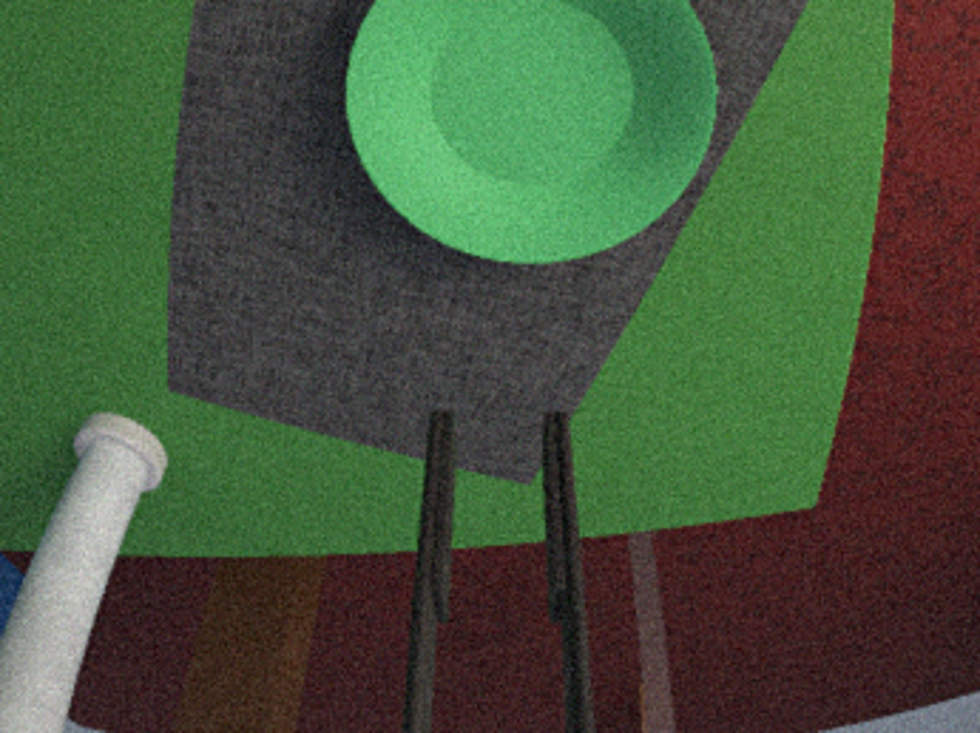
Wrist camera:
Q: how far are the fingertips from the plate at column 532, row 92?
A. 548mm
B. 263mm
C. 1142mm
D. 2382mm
B. 263mm

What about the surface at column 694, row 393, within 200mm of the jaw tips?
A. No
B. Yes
A. No

